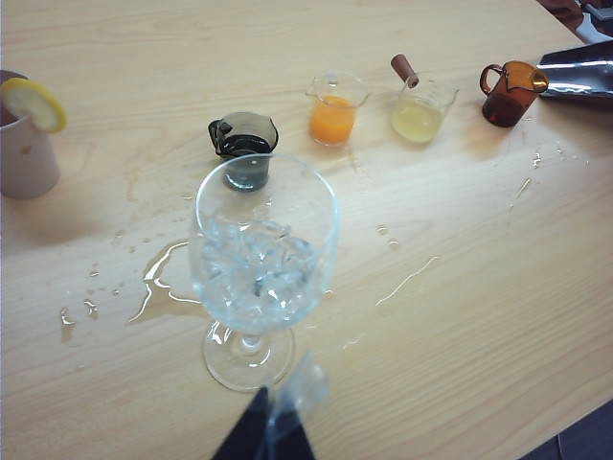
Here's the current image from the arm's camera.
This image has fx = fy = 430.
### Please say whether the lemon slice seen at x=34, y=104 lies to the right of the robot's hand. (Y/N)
N

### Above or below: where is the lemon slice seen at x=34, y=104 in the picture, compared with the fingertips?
above

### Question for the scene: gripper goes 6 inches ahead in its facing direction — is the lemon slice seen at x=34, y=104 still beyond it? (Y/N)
Y

